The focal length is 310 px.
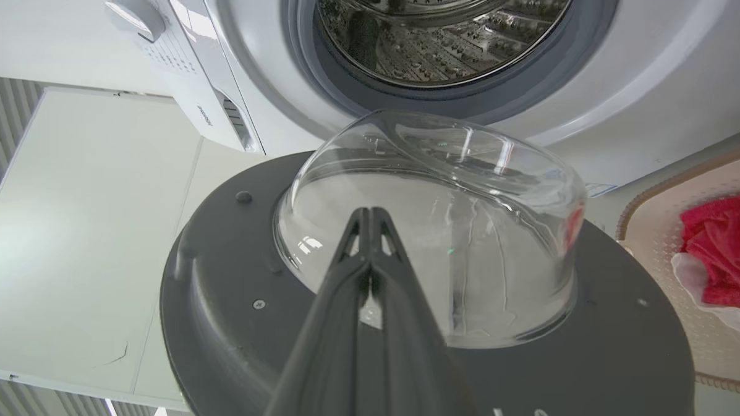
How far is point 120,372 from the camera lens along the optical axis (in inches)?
39.67

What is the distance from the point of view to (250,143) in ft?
1.830

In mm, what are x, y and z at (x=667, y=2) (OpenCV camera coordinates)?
(280, -193, 268)

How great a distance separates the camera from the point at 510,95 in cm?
43.8

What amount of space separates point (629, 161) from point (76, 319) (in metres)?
1.644

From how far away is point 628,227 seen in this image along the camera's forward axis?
467 mm

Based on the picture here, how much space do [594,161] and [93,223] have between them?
1579 mm

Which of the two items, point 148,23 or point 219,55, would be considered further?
point 219,55

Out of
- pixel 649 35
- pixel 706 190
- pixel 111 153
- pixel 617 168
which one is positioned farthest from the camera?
pixel 111 153

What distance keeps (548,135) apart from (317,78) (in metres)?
0.365

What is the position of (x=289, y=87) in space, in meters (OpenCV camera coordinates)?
(-0.117, -0.174, 0.435)

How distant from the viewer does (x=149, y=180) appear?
1204 millimetres

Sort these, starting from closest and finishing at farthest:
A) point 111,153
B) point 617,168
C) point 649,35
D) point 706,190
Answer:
point 649,35 < point 706,190 < point 617,168 < point 111,153

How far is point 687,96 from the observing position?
0.359 metres

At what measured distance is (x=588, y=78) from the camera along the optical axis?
369 millimetres

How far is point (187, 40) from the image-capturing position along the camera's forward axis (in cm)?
35.0

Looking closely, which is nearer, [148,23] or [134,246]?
[148,23]

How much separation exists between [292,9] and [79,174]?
55.34 inches

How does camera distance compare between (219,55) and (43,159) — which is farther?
(43,159)

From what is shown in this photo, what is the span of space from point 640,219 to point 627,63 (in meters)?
0.251

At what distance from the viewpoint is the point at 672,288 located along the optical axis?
1.462 ft

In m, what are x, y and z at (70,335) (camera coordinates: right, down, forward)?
(-1.049, 0.451, 1.020)

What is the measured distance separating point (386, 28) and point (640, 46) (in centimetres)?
52.4
